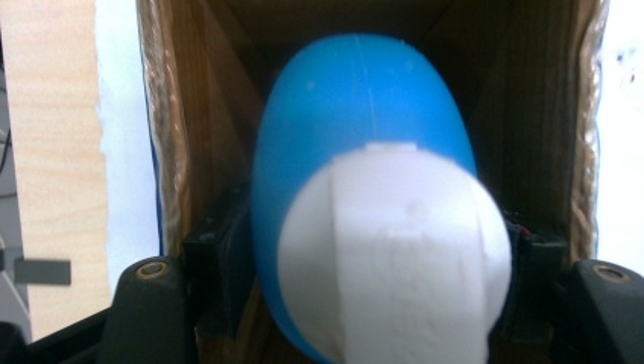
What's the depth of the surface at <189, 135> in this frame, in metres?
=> 0.084 metres
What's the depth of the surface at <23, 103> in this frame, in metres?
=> 0.259 metres
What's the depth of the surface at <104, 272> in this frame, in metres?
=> 0.266 metres
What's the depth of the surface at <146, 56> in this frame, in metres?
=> 0.075 metres
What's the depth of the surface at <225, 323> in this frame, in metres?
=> 0.070 metres
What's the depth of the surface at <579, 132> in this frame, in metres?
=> 0.073 metres
